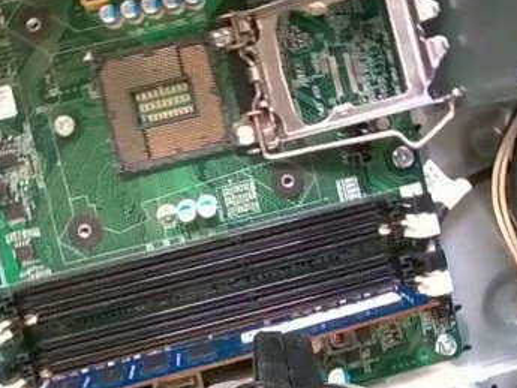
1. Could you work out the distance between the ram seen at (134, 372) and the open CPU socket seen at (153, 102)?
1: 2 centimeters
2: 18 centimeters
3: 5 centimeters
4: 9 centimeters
4
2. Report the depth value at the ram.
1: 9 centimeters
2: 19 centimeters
2
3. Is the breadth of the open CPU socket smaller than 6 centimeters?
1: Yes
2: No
1
